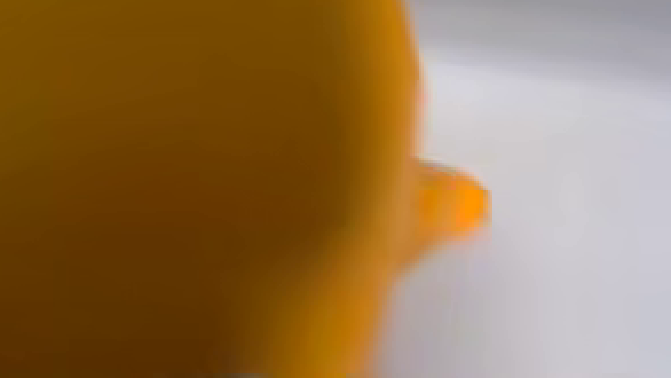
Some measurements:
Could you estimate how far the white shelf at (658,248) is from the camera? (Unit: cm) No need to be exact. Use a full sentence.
The distance between the lens and the white shelf at (658,248) is 20 centimetres.
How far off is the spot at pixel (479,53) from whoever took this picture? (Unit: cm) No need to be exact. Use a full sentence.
Looking through the camera, the spot at pixel (479,53) is about 21 centimetres away.
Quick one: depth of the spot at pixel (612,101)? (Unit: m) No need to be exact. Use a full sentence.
Seen from the camera, the spot at pixel (612,101) lies at a depth of 0.21 metres.
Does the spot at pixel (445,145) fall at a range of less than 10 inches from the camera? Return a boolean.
true
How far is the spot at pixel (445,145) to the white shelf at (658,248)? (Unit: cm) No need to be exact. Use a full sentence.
The distance from the spot at pixel (445,145) to the white shelf at (658,248) is 6 centimetres.
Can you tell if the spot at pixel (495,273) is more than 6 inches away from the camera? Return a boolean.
true
